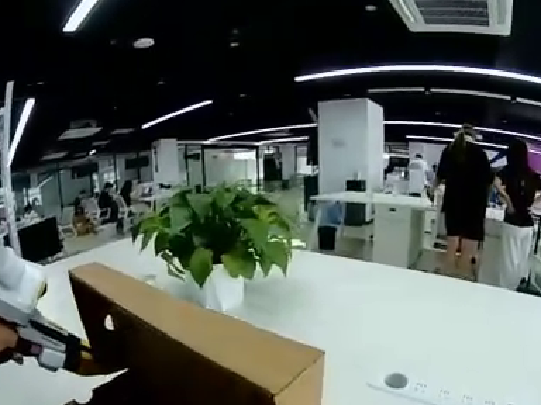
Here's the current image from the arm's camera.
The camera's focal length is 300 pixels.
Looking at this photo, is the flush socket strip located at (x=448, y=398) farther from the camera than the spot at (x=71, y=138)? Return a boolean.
False
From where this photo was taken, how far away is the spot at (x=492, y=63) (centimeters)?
269 centimeters.
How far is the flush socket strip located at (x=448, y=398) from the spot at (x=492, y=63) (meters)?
4.04 meters.
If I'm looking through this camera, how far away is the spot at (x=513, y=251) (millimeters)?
2014 millimeters.
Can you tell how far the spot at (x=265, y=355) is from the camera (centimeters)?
12 centimeters.
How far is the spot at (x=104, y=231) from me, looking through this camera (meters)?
4.90 meters.
